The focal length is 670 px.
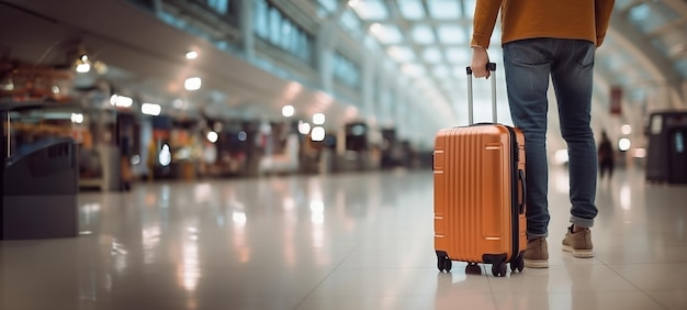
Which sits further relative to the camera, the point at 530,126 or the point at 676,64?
the point at 676,64

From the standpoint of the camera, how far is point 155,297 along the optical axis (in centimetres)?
312

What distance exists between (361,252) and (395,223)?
2362 millimetres

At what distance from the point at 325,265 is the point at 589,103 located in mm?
1858

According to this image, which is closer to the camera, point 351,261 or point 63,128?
point 351,261

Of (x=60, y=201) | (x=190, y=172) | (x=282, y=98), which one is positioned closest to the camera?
(x=60, y=201)

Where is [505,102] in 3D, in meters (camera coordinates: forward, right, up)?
(4.35, 1.06, 0.34)

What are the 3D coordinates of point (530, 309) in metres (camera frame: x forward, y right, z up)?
(2.67, 0.75, -0.62)

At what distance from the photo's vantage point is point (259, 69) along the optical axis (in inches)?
790

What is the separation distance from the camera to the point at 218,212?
934 cm

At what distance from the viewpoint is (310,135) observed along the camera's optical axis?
1544 inches

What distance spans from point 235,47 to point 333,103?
638 inches

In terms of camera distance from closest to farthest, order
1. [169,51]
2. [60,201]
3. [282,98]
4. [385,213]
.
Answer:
1. [60,201]
2. [385,213]
3. [169,51]
4. [282,98]

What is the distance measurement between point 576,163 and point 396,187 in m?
14.2

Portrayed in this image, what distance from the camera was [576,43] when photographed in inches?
150

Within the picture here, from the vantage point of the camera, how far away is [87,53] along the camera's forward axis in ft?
30.5

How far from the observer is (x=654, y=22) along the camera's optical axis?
31.9ft

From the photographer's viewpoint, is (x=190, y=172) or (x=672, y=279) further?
(x=190, y=172)

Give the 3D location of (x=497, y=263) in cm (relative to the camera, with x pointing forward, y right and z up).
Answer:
(344, 80, -56)

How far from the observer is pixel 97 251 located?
16.8 ft

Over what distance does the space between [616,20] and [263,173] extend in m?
28.3

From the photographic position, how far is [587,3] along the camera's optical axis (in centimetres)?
380

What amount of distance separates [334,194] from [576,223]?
1080 cm
